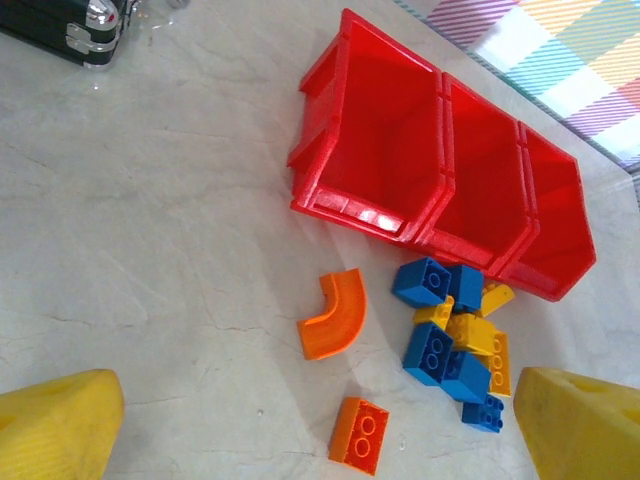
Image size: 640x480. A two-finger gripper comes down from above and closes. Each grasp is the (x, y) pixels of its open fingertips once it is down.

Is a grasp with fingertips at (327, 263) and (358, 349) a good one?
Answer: Yes

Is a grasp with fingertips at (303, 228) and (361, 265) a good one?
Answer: No

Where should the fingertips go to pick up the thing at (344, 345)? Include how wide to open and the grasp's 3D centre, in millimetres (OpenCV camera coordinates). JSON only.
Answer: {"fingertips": [[332, 264], [334, 363]], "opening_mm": 84, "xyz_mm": [16, 60, 334]}

